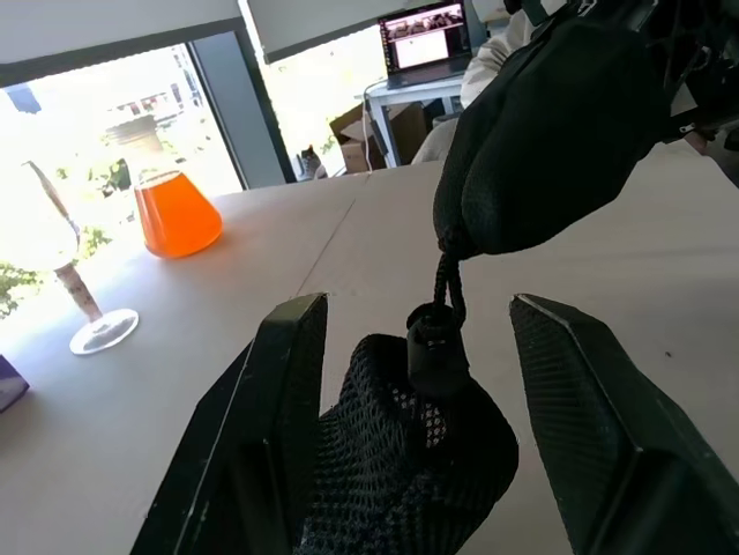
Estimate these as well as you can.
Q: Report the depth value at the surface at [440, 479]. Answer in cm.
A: around 10 cm
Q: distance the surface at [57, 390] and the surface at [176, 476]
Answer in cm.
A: around 41 cm
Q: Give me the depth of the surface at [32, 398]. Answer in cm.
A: around 38 cm
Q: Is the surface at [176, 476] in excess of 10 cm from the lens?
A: no
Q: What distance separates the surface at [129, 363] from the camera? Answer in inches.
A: around 15 in
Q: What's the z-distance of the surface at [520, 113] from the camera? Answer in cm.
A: around 8 cm
